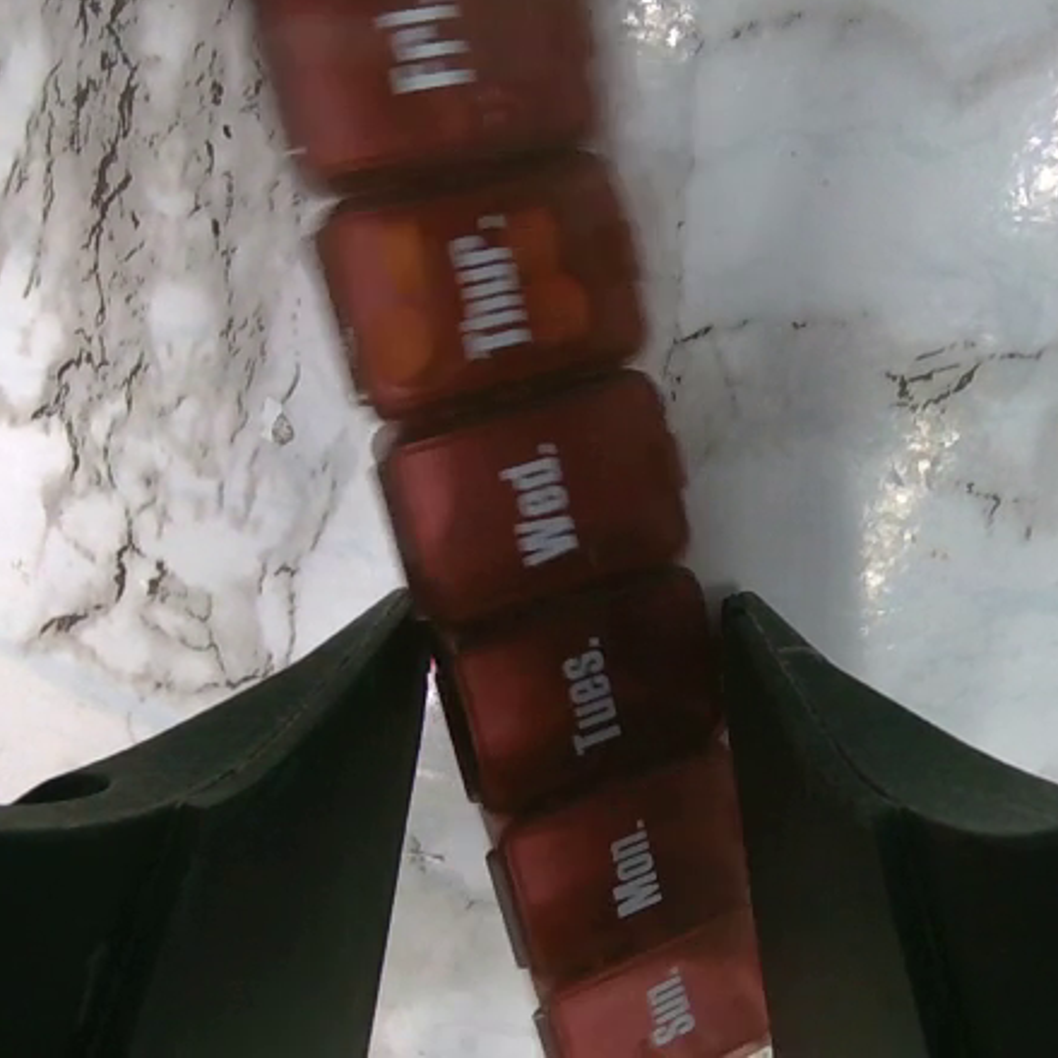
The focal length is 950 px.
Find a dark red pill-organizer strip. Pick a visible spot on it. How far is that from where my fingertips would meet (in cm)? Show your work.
Where the fingertips would meet: at (574, 611), depth: about 14.9 cm
Dark red pill-organizer strip: at (424, 25), depth: about 11.0 cm
Ahead = object depth - fingertip depth = 11.0 - 14.9 = -3.9 cm
Right of the fingertips: about -1.6 cm
Down from the fingertips: about -7.4 cm
Distance = sqrt(ahead^2 + right^2 + down^2) = sqrt((-3.9)^2 + (-1.6)^2 + (-7.4)^2) = 8.5 cm
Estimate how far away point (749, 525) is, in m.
0.148
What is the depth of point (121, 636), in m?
0.166
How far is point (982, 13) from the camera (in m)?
0.125
